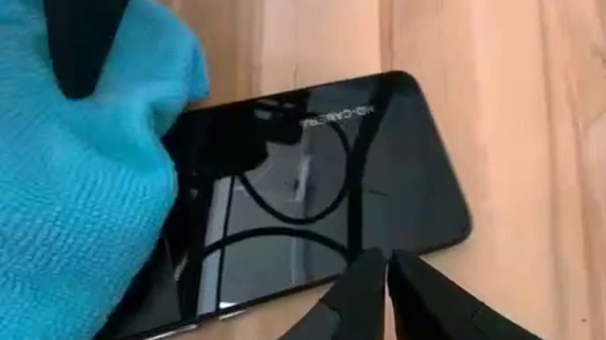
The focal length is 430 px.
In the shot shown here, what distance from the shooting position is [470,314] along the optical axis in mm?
65

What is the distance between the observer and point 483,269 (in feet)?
0.500

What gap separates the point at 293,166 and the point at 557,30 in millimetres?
145

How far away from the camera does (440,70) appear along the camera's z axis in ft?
0.607

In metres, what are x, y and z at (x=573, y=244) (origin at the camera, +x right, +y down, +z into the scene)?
(0.107, 0.029, 0.156)

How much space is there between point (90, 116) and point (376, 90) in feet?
0.343

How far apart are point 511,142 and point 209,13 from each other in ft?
0.461

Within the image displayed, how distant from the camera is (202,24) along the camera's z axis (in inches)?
7.51

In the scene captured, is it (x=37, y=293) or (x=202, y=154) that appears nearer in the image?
(x=37, y=293)

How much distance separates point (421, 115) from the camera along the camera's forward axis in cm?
17.4

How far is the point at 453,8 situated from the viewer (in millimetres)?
199

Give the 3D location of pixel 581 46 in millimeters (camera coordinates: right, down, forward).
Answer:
(133, -59, 192)

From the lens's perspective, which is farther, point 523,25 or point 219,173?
point 523,25

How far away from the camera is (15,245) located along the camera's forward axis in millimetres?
112

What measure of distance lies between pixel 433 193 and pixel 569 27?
0.117 m

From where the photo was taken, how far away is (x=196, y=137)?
0.549 feet

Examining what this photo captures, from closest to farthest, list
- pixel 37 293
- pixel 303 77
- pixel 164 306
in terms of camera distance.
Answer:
pixel 37 293
pixel 164 306
pixel 303 77
